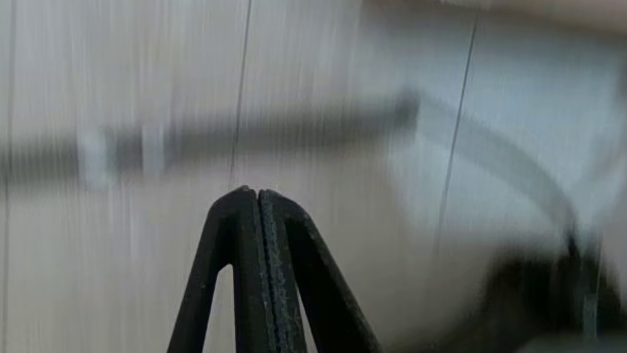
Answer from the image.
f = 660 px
> In this picture, how far from the camera is the surface at (251, 59)?
As far as I can tell, the surface at (251, 59) is 23.8 in from the camera.
> In this picture, how far from the camera is the surface at (423, 227)?
As far as I can tell, the surface at (423, 227) is 26.2 in from the camera.
> In this picture, how far from the camera is the surface at (156, 221)?
As far as I can tell, the surface at (156, 221) is 24.0 in from the camera.
> In this picture, how far from the camera is the surface at (103, 339)?
As far as I can tell, the surface at (103, 339) is 24.2 in from the camera.
> In this picture, how far from the camera is the surface at (95, 125)?
As far as I can tell, the surface at (95, 125) is 23.0 in from the camera.
> In this picture, how far from the camera is the surface at (143, 3)?
As far as I can tell, the surface at (143, 3) is 22.7 in from the camera.
> Find out if the surface at (462, 157) is farther than 60 in from the camera
Answer yes or no.
No.
